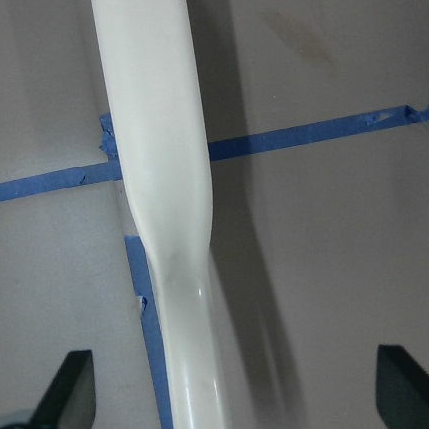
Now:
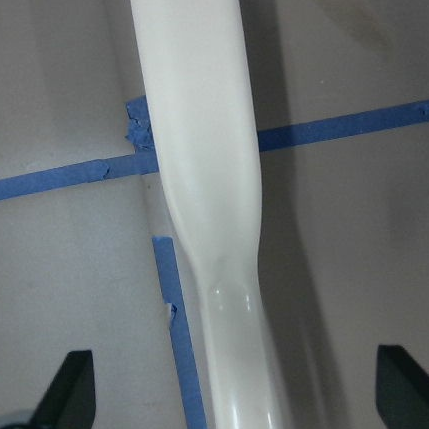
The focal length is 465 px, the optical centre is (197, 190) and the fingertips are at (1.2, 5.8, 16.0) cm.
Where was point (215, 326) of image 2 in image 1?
[170, 315]
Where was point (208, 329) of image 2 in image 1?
[164, 318]
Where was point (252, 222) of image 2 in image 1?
[203, 222]
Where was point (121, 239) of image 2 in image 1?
[96, 239]
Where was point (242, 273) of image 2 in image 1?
[194, 267]
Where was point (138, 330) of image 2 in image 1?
[112, 320]
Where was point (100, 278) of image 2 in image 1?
[78, 274]
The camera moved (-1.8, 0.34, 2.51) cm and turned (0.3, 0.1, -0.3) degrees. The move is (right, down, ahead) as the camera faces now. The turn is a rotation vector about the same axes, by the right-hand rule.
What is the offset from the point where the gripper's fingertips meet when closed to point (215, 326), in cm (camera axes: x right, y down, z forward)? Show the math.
Match in image 1: (170, 315)
Lens distortion: small
Corrected for the turn = (170, 315) rotated by (-0.3, -0.1, 0.3) degrees = (168, 317)
Parallax in x = 168 - 215 = -47 px
Pixels from centre = 168 - 197 = -29 px
Depth = (focal length · move right - pixels from centre · move ahead) / parallax = (465 · (-1.8) - (-29) · 2.51) / (-47) = (-837 - (-72.79)) / (-47) = -764.21 / (-47) = 16.3 cm
Right of the camera = (x - centre x) · depth / focal length = (215 - 197) · 16.3 / 465 = 0.6 cm
Down from the camera = (y - centre y) · depth / focal length = (326 - 190) · 16.3 / 465 = 4.8 cm
Offset = (right, down, depth) - fingertips = (0.6, 4.8, 16.3) - (1.2, 5.8, 16.0) = (-0.6, -1.0, 0.3) cm
Would closing now pinch that exact spot? yes
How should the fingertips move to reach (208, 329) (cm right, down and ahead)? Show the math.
Match in image 1: (164, 318)
Lens distortion: small
Corrected for the turn = (164, 318) rotated by (-0.3, -0.1, 0.3) degrees = (162, 320)
Parallax in x = 162 - 208 = -46 px
Pixels from centre = 162 - 197 = -35 px
Depth = (focal length · move right - pixels from centre · move ahead) / parallax = (465 · (-1.8) - (-35) · 2.51) / (-46) = (-837 - (-87.85)) / (-46) = -749.15 / (-46) = 16.3 cm
Right of the camera = (x - centre x) · depth / focal length = (208 - 197) · 16.3 / 465 = 0.4 cm
Down from the camera = (y - centre y) · depth / focal length = (329 - 190) · 16.3 / 465 = 4.9 cm
Offset = (right, down, depth) - fingertips = (0.4, 4.9, 16.3) - (1.2, 5.8, 16.0) = (-0.8, -0.9, 0.3) cm
Would closing now pinch that exact spot? yes
